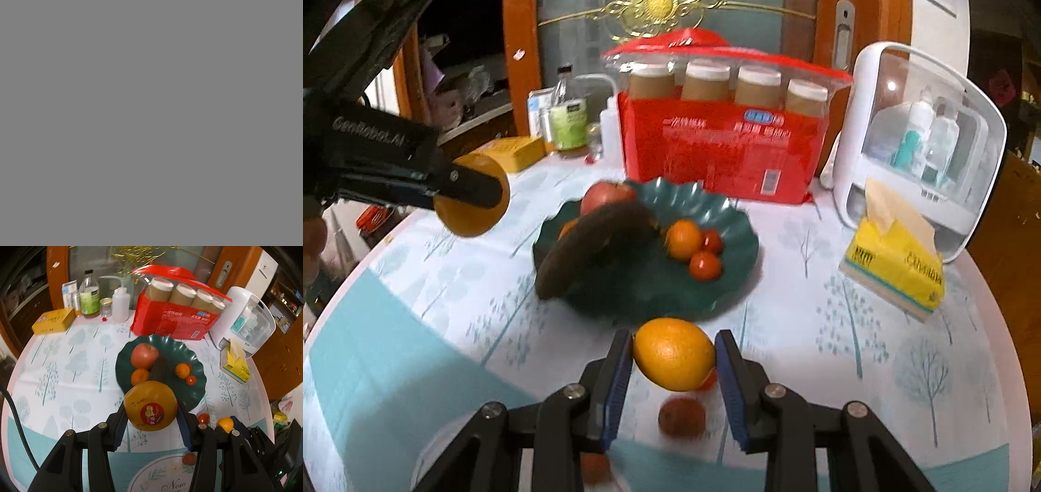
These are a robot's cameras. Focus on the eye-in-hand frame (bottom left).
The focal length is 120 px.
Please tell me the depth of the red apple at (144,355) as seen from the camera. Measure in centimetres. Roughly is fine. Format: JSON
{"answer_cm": 26}
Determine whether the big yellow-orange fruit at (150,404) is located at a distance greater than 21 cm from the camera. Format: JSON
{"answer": false}
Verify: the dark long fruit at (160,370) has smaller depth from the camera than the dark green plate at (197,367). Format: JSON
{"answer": true}
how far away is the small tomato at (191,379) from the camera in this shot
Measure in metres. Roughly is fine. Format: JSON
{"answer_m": 0.29}
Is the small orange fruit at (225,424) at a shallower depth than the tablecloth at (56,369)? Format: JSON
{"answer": true}
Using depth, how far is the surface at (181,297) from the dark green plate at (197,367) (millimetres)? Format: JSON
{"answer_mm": 202}
